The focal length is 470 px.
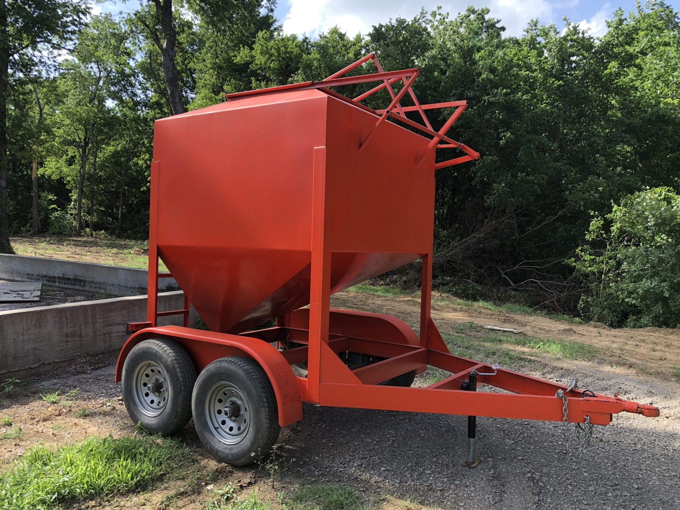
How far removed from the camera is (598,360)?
7.82 metres

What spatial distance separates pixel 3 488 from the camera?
10.2ft

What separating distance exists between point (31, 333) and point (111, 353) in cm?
116

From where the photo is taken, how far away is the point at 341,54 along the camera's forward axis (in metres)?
21.2

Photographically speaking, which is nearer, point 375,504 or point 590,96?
point 375,504

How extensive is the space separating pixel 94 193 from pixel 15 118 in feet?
57.2

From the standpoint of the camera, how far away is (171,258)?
475 centimetres

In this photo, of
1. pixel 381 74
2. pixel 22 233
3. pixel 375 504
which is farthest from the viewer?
pixel 22 233

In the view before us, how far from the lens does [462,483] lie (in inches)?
140

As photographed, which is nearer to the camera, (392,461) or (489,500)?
(489,500)

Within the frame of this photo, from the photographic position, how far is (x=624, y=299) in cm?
1257

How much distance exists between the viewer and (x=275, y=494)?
3.34 m

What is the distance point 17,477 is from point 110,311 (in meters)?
3.68

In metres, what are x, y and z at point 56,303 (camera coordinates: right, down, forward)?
(-5.48, 0.93, 9.13)

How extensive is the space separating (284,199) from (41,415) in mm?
3235

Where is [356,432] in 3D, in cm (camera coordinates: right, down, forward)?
(16, 169, 451)

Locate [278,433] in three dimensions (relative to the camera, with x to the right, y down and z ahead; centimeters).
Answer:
(-47, 135, 359)

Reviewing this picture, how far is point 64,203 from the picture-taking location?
34.1 metres

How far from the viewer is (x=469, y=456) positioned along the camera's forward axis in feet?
12.6

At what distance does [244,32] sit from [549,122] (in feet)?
47.0

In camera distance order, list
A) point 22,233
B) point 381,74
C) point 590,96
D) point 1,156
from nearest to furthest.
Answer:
point 381,74 < point 1,156 < point 590,96 < point 22,233

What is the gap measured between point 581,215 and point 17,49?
19797 mm

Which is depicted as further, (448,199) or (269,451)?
(448,199)
